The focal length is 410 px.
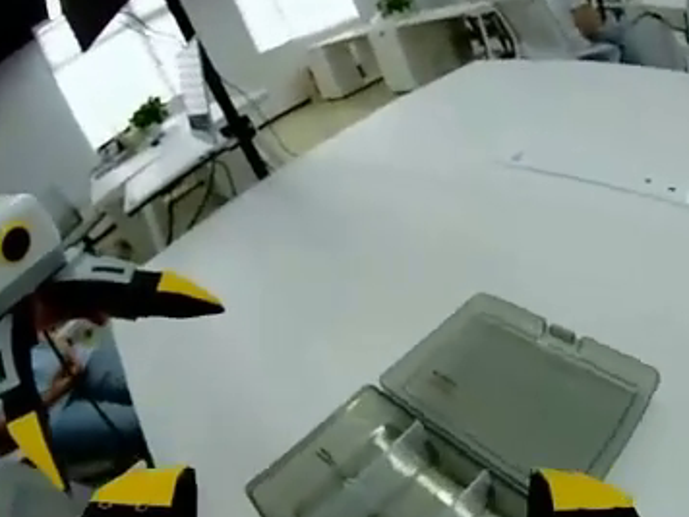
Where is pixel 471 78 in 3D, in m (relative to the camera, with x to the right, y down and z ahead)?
(0.323, -0.476, 0.963)

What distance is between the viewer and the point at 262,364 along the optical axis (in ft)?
1.274

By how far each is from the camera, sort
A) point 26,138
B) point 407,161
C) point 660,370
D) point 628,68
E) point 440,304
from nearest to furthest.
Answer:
point 660,370 < point 440,304 < point 407,161 < point 628,68 < point 26,138

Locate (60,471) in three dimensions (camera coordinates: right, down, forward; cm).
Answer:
(-14.0, 9.9, 14.4)

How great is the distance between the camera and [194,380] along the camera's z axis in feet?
1.339

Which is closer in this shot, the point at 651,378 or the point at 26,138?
the point at 651,378

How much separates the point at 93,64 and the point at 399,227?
15.833 feet

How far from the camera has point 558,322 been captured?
297mm

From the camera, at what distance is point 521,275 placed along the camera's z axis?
35.4 cm

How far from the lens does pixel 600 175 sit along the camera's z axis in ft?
1.410

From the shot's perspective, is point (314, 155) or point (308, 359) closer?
point (308, 359)

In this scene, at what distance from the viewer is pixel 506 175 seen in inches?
20.02

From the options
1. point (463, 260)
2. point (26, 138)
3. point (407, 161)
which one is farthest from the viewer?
point (26, 138)

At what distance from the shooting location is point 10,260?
0.618 ft

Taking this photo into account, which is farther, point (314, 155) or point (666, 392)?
point (314, 155)

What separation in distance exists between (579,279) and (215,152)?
723 mm

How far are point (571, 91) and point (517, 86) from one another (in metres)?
0.145

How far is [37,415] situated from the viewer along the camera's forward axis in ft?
0.524

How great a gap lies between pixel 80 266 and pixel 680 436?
1.396 ft

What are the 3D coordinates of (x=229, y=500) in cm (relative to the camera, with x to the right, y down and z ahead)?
(-9.3, 18.8, 27.3)

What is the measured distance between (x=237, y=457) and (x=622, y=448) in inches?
11.32

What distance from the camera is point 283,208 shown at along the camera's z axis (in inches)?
26.68

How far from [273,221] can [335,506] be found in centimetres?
49.9
